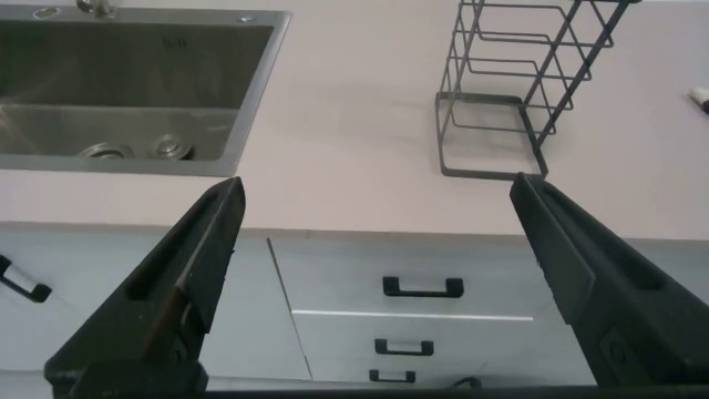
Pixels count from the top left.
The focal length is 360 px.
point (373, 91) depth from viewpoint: 504 millimeters
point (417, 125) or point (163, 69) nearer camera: point (417, 125)
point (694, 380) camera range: 62 millimeters
